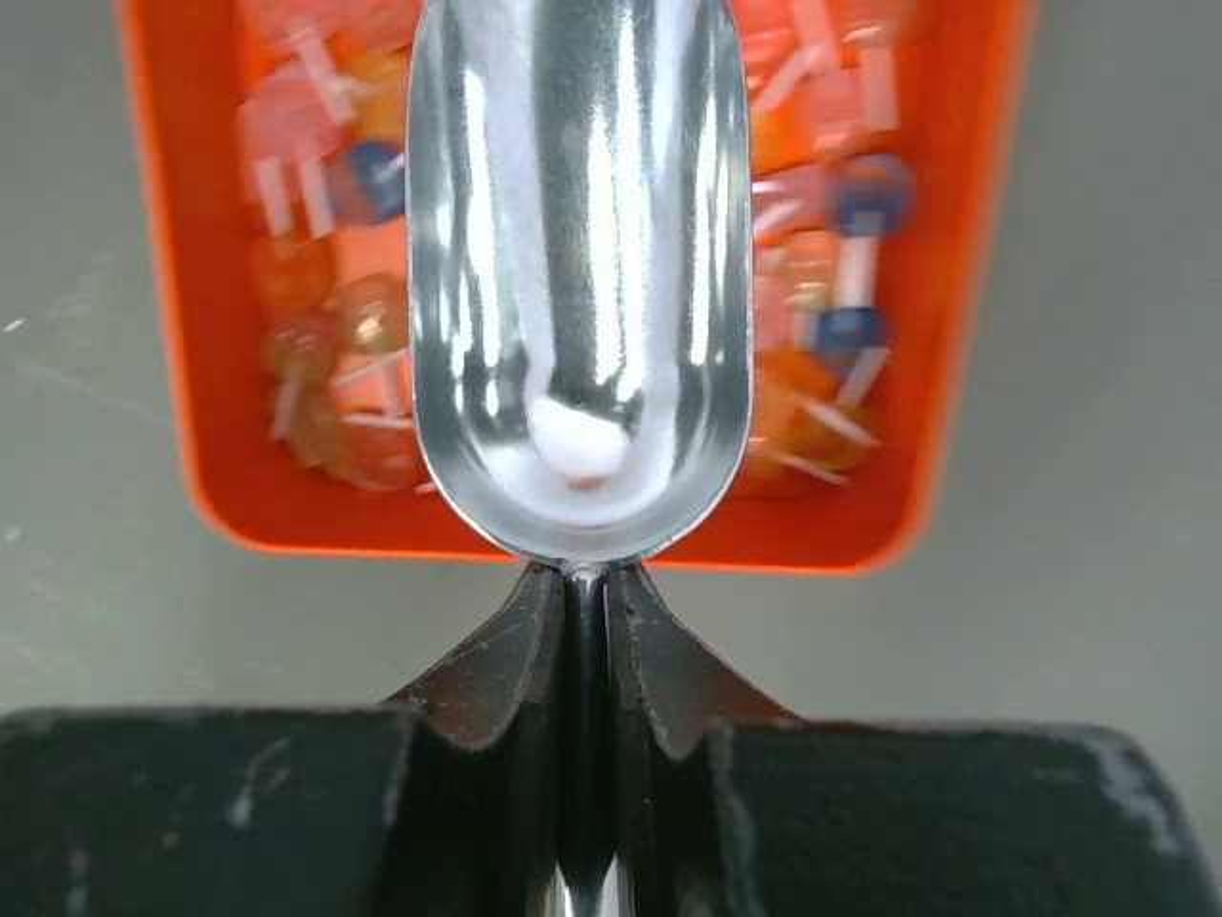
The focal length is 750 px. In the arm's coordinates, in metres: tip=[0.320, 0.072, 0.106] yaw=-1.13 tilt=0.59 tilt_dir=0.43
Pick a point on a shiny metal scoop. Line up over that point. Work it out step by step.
Shiny metal scoop: at (579, 163)
Going straight down, the gripper lands at: (593, 443)
Gap right in the picture ≈ -0.003 m
Gap up in the picture ≈ 0.074 m
Picture right, in the arm's axes = (cos(yaw), sin(yaw)) = (cos(-1.13), sin(-1.13)) = (0.427, -0.904)
Picture up, in the arm's axes = (-sin(yaw), cos(yaw)) = (0.904, 0.427)
Move = gap right * picture right + gap up * picture up = -0.003 * (0.427, -0.904) + 0.074 * (0.904, 0.427) = (0.066, 0.034) m
Goal = tip + move = (0.320, 0.072) + (0.066, 0.034) = (0.386, 0.106) m
Length of the move = sqrt(0.066^2 + 0.034^2) = 0.074 m
Already lined up (within 0.02 m)? 0.074 >= 0.02, so no
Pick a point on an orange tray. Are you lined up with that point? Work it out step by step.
Orange tray: at (961, 75)
Going straight down, the gripper lands at: (593, 443)
Gap right in the picture ≈ 0.085 m
Gap up in the picture ≈ 0.101 m
Picture right, in the arm's axes = (cos(yaw), sin(yaw)) = (cos(-1.13), sin(-1.13)) = (0.427, -0.904)
Picture up, in the arm's axes = (-sin(yaw), cos(yaw)) = (0.904, 0.427)
Move = gap right * picture right + gap up * picture up = 0.085 * (0.427, -0.904) + 0.101 * (0.904, 0.427) = (0.128, -0.034) m
Goal = tip + move = (0.320, 0.072) + (0.128, -0.034) = (0.448, 0.038) m
Length of the move = sqrt(0.128^2 + (-0.034)^2) = 0.132 m
Lined up (within 0.02 m)? 0.132 >= 0.02, so no
